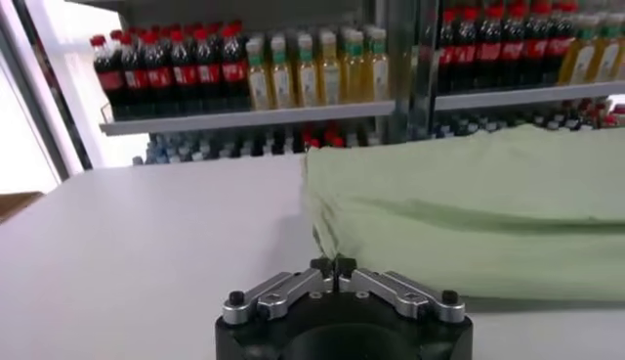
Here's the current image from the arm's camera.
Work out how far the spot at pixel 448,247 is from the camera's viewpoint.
Somewhere near 273 millimetres.
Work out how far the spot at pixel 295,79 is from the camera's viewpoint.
Somewhere near 967 millimetres.
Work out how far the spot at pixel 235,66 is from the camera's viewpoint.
Somewhere near 916 millimetres.
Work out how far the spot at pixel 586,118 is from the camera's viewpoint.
Somewhere near 1095 millimetres.
